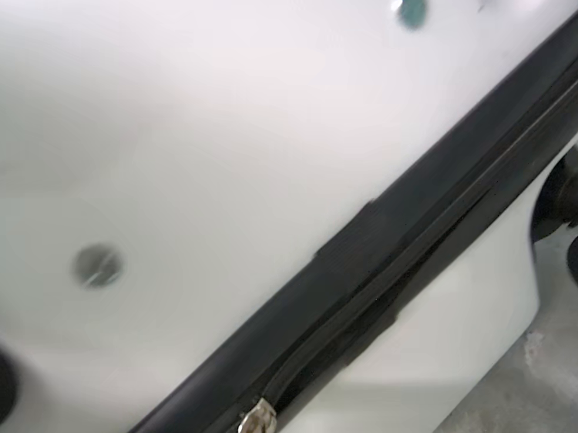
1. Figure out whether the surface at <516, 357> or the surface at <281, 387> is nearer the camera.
surface at <281, 387>
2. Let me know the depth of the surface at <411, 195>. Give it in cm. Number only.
11.2
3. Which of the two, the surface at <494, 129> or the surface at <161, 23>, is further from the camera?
surface at <494, 129>
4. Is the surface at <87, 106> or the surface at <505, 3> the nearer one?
surface at <87, 106>
